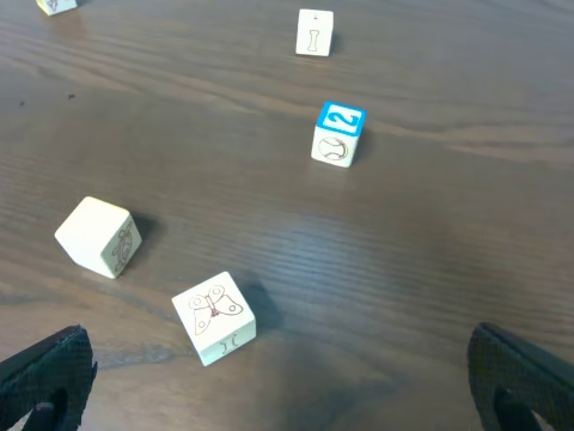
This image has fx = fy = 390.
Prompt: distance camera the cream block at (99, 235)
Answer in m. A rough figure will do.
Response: Roughly 0.20 m

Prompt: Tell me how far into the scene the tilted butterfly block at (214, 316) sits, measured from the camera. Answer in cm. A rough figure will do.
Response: Roughly 18 cm

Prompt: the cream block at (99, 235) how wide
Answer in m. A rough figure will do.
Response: Roughly 0.04 m

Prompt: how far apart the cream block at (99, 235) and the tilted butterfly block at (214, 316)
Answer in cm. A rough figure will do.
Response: Roughly 8 cm

